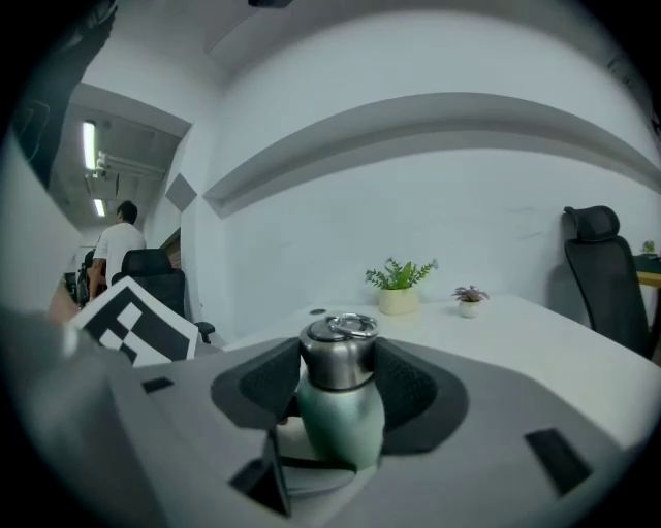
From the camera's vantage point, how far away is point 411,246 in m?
0.529

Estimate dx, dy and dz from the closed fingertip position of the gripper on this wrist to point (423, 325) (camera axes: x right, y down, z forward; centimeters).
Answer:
(22.7, 10.5, 23.9)

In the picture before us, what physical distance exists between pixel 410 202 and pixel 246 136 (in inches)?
35.16

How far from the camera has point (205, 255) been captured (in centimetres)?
84.4

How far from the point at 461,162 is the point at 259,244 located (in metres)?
1.007

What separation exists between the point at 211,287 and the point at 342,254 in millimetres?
905

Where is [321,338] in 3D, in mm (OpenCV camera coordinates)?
(-10, 51, 98)

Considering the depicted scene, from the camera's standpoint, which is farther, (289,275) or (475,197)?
(289,275)

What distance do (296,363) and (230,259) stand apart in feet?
3.502

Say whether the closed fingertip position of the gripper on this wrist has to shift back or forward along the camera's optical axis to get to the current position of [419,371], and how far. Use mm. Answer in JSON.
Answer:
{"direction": "back", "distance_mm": 46}

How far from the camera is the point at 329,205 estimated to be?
0.640 meters

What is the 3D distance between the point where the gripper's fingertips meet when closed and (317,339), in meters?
0.009

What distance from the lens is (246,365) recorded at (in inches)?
2.47

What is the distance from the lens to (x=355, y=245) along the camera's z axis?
60.6cm

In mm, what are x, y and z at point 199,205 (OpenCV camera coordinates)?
(-906, -379, 809)

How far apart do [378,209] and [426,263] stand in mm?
265

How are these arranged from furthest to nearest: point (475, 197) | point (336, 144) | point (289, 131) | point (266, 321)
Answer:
point (266, 321) > point (336, 144) > point (289, 131) > point (475, 197)

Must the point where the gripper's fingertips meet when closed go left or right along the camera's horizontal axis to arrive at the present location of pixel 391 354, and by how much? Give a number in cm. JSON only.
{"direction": "right", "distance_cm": 4.1}

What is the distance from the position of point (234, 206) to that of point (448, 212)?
116.3 centimetres

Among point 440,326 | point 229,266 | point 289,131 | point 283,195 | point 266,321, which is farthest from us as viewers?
point 229,266

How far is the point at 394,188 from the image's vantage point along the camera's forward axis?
53.9cm

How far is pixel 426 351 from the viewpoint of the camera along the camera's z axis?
77 mm

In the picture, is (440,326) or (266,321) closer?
(440,326)

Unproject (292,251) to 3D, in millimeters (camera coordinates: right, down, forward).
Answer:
(-204, -54, 720)

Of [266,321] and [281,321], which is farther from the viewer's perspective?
[266,321]

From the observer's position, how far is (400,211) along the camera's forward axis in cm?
53.7

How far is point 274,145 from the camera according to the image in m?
0.571
